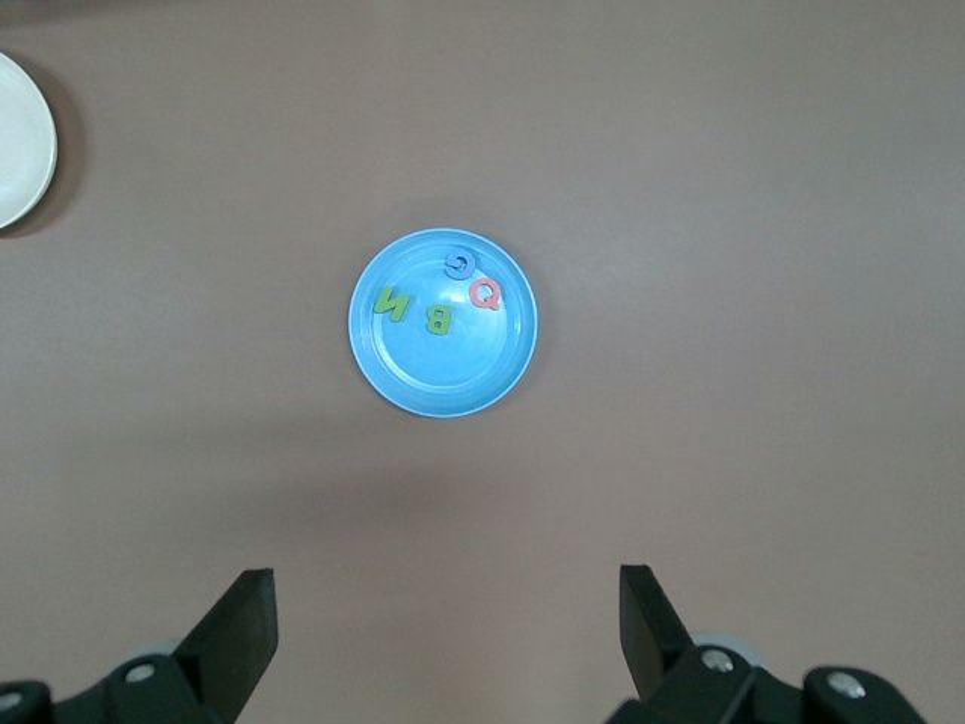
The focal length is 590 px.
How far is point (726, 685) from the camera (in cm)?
9.7
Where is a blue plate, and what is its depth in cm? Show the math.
Pixel: (444, 320)
Endpoints: (376, 389), (509, 256)
Size in the image = sqrt((509 - 376)^2 + (389 - 256)^2) = 188 px
Real size ≈ 19.8 cm
Depth = focal length * real size / size in the image = 590 * 19.8 / 188 = 62.1 cm
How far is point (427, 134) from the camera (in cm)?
62.4
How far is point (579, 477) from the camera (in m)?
0.65
